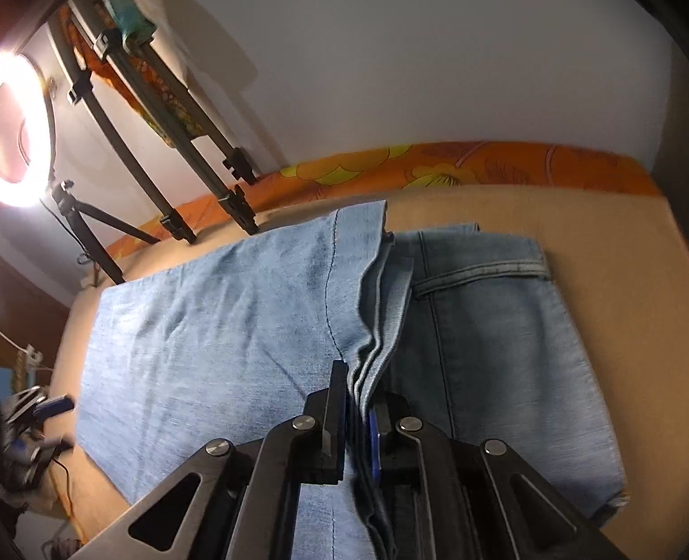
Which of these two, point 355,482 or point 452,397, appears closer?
point 355,482

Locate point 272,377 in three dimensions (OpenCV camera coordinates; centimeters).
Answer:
(-3.8, 5.1, 14.0)

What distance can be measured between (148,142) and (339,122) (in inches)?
10.20

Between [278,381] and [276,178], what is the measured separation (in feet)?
0.753

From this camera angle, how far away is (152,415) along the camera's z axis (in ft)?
0.514

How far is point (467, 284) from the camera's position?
136 millimetres

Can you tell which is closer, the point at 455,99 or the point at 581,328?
the point at 581,328

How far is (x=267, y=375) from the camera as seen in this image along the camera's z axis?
0.142 metres

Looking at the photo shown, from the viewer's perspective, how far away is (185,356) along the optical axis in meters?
0.174

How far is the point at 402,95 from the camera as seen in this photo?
199mm

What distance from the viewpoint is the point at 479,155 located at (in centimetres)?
20.8

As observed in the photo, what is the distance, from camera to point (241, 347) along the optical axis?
0.159 m

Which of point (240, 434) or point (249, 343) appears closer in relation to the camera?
point (240, 434)

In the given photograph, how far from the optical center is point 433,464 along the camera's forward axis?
5.7cm

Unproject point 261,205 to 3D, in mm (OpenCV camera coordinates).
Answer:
(-83, -75, 266)

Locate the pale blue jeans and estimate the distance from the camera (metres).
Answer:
(258, 328), 0.160 metres

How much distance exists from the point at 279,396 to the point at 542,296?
0.483ft

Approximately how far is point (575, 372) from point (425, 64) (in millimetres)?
232

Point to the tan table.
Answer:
(595, 229)

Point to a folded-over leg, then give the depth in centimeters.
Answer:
[370,346], 11.3 centimeters
